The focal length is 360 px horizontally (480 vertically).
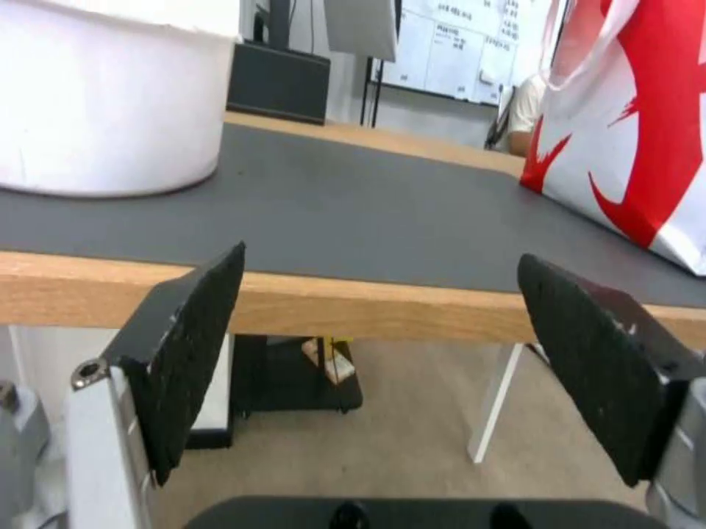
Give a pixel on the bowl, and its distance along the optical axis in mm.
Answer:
(102, 103), 215 mm

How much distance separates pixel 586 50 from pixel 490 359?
56.27 inches

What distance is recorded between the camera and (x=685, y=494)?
0.07 metres

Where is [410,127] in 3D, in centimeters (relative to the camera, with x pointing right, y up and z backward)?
(51.3, 91.9, -311.9)

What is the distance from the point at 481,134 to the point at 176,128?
340.1cm

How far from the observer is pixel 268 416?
120.0 cm

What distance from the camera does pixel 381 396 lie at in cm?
137.2

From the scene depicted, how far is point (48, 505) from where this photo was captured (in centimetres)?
6.7

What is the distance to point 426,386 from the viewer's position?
1.47 metres

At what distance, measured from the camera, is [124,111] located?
0.22 metres

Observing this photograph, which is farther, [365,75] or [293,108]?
[365,75]

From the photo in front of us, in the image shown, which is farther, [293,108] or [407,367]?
[407,367]

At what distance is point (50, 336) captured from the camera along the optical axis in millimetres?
853

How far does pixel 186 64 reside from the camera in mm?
242

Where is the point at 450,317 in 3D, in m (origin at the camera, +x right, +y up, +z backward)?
(0.065, -0.024, -0.235)

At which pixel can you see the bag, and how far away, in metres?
(639, 131), 0.379 metres

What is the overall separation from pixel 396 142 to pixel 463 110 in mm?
2775

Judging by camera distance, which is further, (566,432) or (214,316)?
(566,432)

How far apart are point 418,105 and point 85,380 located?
3246mm
